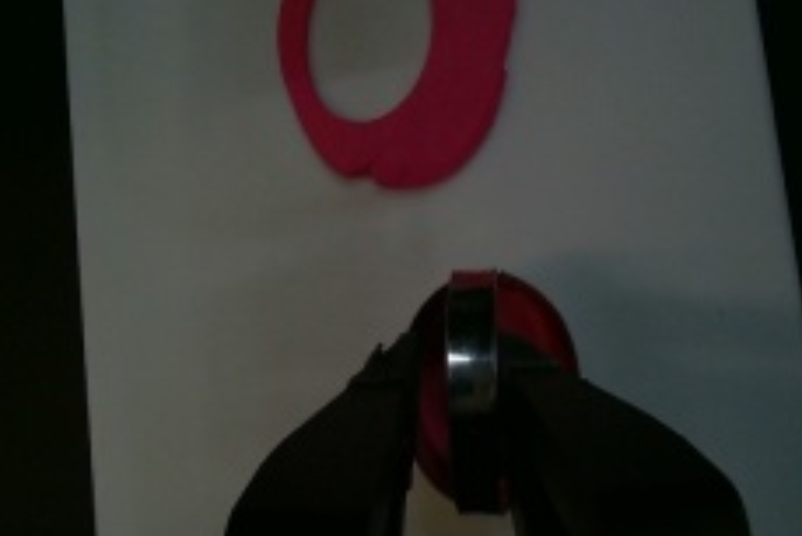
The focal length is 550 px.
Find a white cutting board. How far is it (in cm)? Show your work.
Pixel: (628, 169)
Edge pixels: (82, 254), (785, 209)
Apparent size = √((785 − 82)² + (254 − 209)²) = 704 px
Real size ≈ 27.2 cm
Distance from the camera = focal length × real size / apparent size = 550 × 27.2 / 704 = 21.2 cm
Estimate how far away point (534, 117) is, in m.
0.202
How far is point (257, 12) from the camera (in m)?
0.223
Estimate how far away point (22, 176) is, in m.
0.238
